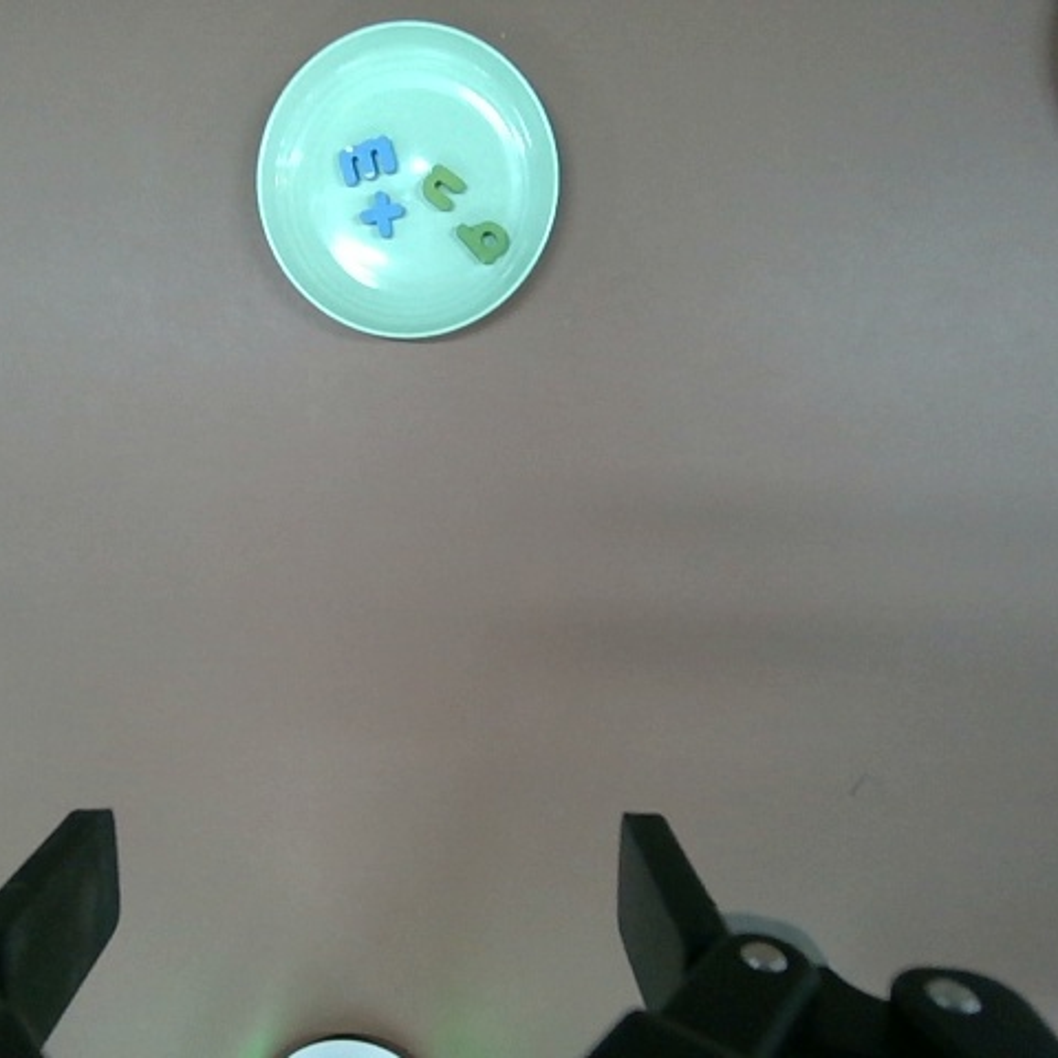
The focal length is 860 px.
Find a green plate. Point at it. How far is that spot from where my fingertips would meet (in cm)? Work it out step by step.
Where the fingertips would meet: pixel (367, 861), depth ≈ 16.4 cm
Green plate: pixel (305, 210), depth ≈ 58.3 cm
Ahead = object depth − fingertip depth = 58.3 − 16.4 = 41.9 cm
Right of the fingertips ≈ -6.9 cm
Down from the fingertips ≈ -28.7 cm
Distance = √(ahead² + right² + down²) = √(41.9² + (-6.9)² + (-28.7)²) = 51.3 cm
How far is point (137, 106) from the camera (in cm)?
58.3
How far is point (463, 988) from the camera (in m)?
0.69
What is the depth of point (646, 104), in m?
0.57
